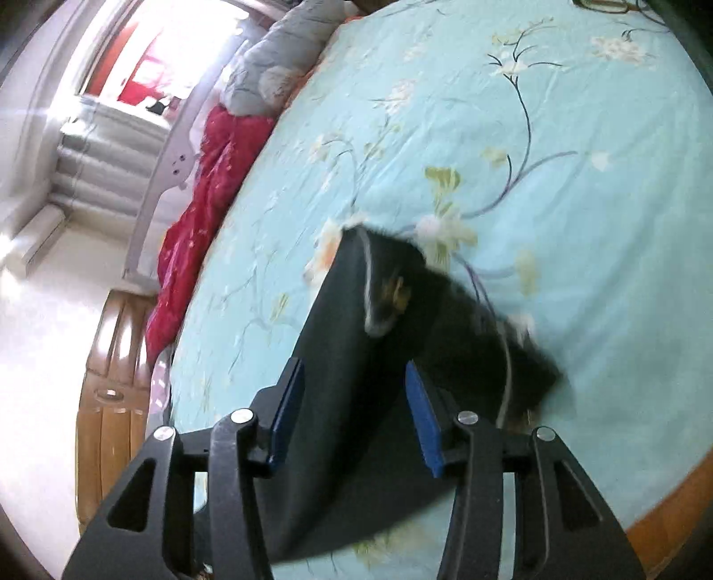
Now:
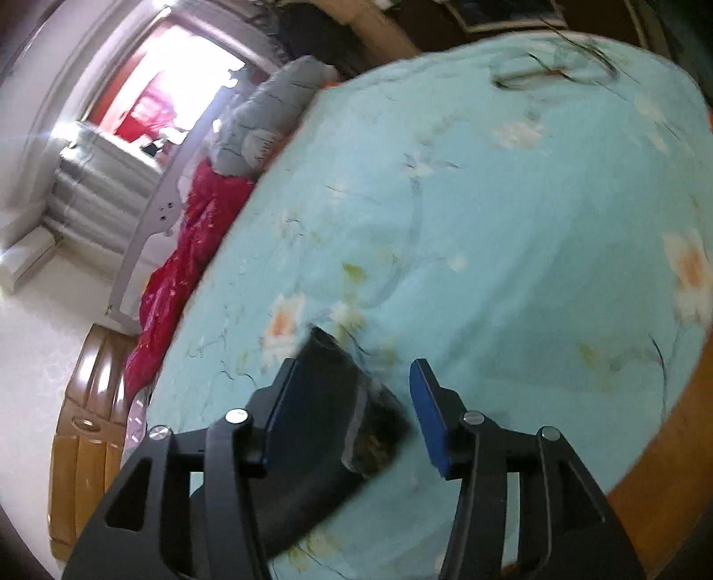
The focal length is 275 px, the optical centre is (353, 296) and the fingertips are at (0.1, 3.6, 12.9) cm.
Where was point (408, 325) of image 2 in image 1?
[550, 234]
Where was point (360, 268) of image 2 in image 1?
[453, 172]
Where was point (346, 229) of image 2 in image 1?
[419, 131]
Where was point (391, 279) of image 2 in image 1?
[507, 180]
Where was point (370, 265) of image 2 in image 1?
[469, 167]
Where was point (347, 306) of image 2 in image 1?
[444, 219]
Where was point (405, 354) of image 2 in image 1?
[553, 276]
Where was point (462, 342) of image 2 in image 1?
[634, 251]
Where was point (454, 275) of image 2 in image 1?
[600, 171]
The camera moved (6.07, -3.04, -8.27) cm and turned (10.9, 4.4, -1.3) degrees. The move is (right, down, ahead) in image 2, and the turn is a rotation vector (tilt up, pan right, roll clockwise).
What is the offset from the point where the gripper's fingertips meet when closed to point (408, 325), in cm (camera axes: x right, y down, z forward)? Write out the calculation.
In image 1: (550, 234)
Lens distortion: too large to triangulate
Estimated depth ≈ 22.7 cm
Right of the camera = (x − centre x) × depth ÷ focal length = (408 − 353) × 22.7 ÷ 275 = 4.5 cm
Down from the camera = (y − centre y) × depth ÷ focal length = (325 − 296) × 22.7 ÷ 275 = 2.4 cm
From the fingertips = (right, down, depth) − fingertips = (4.5, 2.4, 22.7) − (0.1, 3.6, 12.9) = (4.4, -1.2, 9.8) cm
Is that point where the fingertips would close? no
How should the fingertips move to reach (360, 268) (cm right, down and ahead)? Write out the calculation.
In image 1: (453, 172)
Lens distortion: too large to triangulate
Estimated depth ≈ 30.1 cm
Right of the camera = (x − centre x) × depth ÷ focal length = (360 − 353) × 30.1 ÷ 275 = 0.8 cm
Down from the camera = (y − centre y) × depth ÷ focal length = (268 − 296) × 30.1 ÷ 275 = -3.1 cm
From the fingertips = (right, down, depth) − fingertips = (0.8, -3.1, 30.1) − (0.1, 3.6, 12.9) = (0.7, -6.7, 17.2) cm
Is that point where the fingertips would close? no
